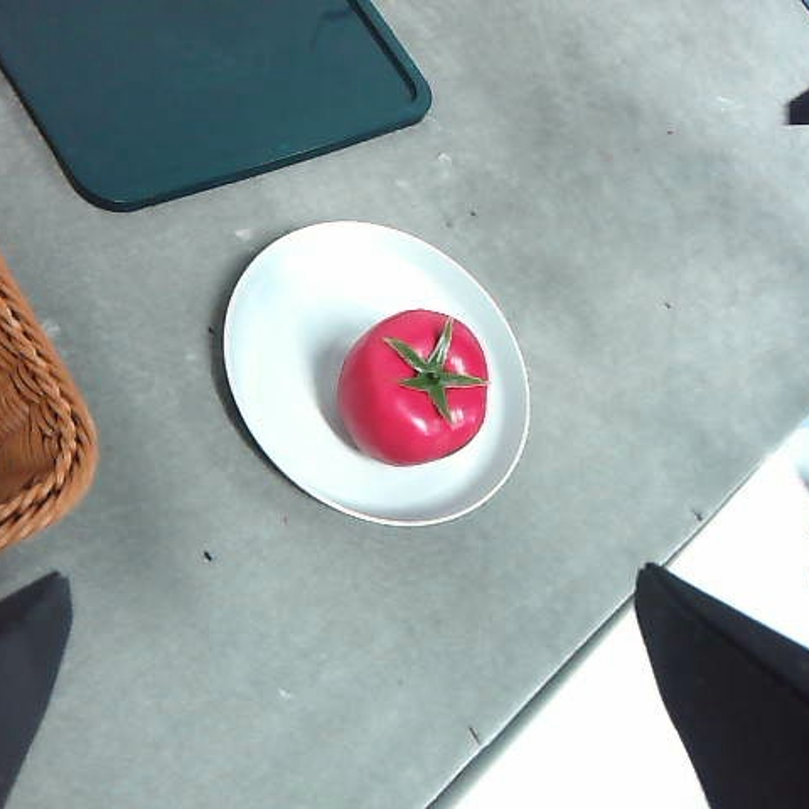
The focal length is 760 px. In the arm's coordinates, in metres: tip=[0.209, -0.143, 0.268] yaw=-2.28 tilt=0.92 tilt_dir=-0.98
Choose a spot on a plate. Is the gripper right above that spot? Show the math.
Plate: at (285, 337)
Spot straight below the gripper: (168, 749)
Gap right in the picture: about 0.039 m
Gap up in the picture: about 0.210 m
Picture right, in the arm's axes = (cos(yaw), sin(yaw)) = (cos(-2.28), sin(-2.28)) = (-0.651, -0.759)
Picture up, in the arm's axes = (-sin(yaw), cos(yaw)) = (0.759, -0.651)
Move = gap right * picture right + gap up * picture up = 0.039 * (-0.651, -0.759) + 0.210 * (0.759, -0.651) = (0.134, -0.166) m
New position = tip + move = (0.209, -0.143) + (0.134, -0.166) = (0.343, -0.309) m
Length of the move = sqrt(0.134^2 + (-0.166)^2) = 0.213 m
Lined up (within 0.02 m)? 0.213 >= 0.02, so no
